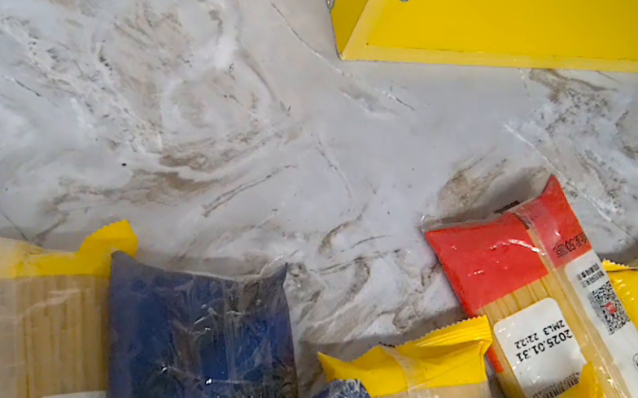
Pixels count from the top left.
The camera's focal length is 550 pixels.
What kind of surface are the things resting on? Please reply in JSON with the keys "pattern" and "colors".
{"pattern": "marbled", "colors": ["white", "grey", "brown"]}
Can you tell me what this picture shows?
Several plastic packages with yellow, red or blue coloring, some holding pale, stick-like contents, lie along the lower part of a marbled surface, with part of a bright yellow object at the top right.
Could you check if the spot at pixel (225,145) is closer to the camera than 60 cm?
Yes
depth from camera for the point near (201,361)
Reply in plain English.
About 21.8 cm from the camera.
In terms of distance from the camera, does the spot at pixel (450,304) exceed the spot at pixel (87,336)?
Yes
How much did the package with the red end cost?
I can't tell its price from the photo.
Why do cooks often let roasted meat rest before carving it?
Resting helps the meat hold on to its juices, so fewer run out when it's cut.
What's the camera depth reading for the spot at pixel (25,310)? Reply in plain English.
20.6 cm.
